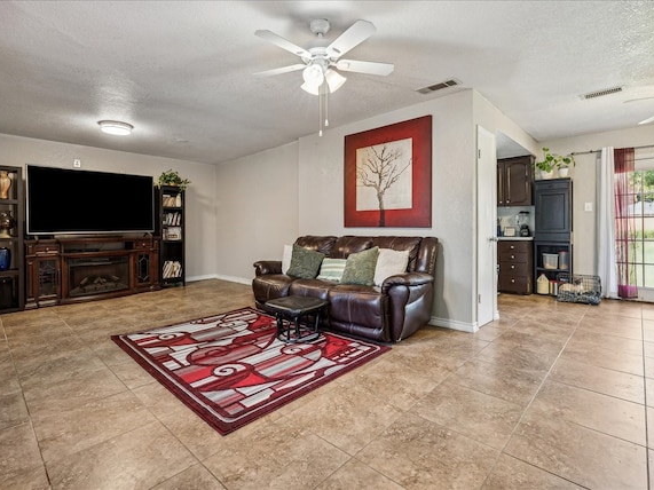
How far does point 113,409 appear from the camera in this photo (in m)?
1.93

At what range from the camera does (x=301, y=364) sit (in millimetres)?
2566

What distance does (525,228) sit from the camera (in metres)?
5.54

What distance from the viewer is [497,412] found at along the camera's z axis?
76.4 inches

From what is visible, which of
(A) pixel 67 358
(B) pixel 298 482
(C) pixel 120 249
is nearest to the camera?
(B) pixel 298 482

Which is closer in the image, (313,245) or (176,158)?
(313,245)

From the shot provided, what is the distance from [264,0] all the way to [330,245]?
2.90 m

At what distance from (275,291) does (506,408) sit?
2507 millimetres

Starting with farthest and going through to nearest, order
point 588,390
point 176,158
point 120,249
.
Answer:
point 176,158 → point 120,249 → point 588,390

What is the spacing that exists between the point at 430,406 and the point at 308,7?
8.50 ft

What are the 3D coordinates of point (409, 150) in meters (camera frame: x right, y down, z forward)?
(0.96, -1.11, 3.86)

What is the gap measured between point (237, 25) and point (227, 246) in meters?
5.17

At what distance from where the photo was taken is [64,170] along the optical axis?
15.5ft

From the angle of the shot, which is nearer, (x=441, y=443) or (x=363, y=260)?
(x=441, y=443)

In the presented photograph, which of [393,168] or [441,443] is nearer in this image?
[441,443]

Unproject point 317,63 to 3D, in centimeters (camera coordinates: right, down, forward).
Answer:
(-7, -131, 235)

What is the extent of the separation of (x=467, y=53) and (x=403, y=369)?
2539 mm

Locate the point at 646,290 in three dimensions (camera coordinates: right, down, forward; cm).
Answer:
(447, 63, 471)

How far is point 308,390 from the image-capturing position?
7.10 ft

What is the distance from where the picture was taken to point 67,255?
4.67 metres

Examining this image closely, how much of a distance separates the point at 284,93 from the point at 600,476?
360 centimetres

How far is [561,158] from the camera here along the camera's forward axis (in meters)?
5.16

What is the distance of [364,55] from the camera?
8.74 feet
